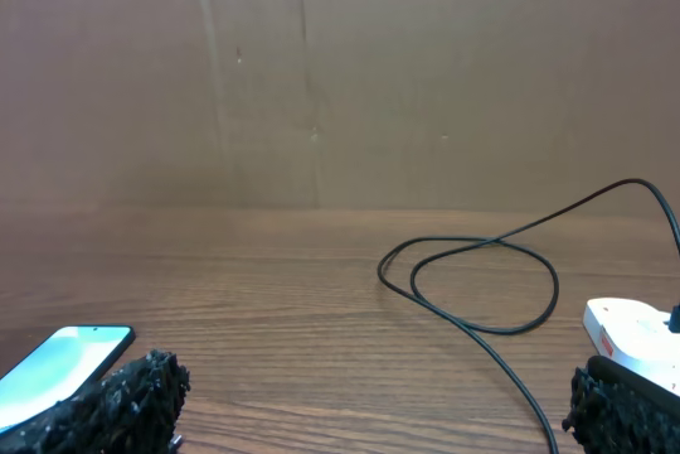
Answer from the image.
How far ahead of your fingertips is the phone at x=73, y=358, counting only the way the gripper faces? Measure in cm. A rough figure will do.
19 centimetres.
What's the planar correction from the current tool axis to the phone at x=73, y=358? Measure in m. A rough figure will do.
0.27 metres to the left, then 0.18 metres down.
